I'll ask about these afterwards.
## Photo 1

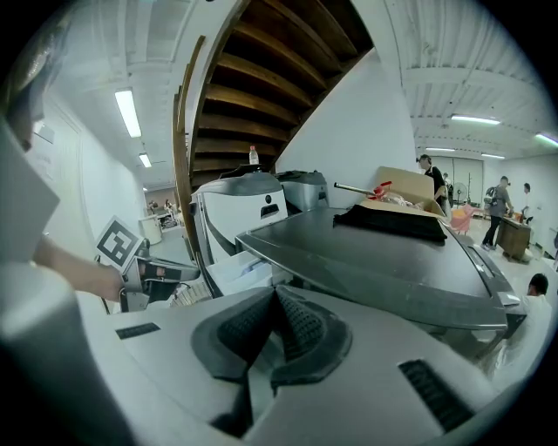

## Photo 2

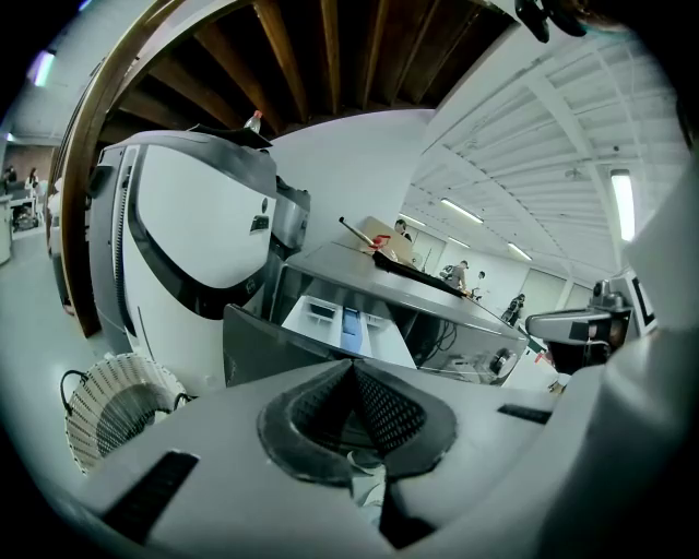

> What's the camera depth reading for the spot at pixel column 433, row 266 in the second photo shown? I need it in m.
5.2
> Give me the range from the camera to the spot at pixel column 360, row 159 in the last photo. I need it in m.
1.3
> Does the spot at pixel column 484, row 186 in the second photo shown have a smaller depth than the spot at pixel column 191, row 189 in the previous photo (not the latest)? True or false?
False.
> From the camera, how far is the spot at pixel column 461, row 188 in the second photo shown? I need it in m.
2.5
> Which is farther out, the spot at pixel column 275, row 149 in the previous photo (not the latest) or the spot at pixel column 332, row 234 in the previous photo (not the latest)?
spot at pixel column 275, row 149 in the previous photo (not the latest)
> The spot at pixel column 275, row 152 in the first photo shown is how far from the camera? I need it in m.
1.8
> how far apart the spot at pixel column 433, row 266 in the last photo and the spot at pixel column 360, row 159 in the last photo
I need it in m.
4.8
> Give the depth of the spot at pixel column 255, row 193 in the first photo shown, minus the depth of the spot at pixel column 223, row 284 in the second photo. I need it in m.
0.3
